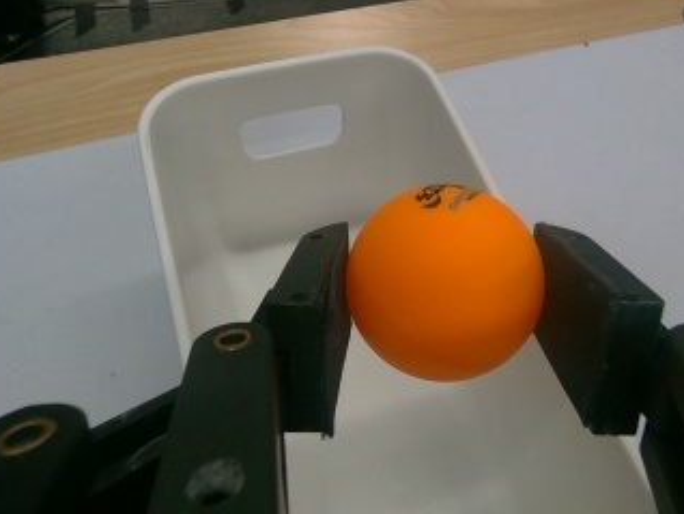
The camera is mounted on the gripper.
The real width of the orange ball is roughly 1.6 inches.
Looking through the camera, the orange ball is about 3.4 inches away.
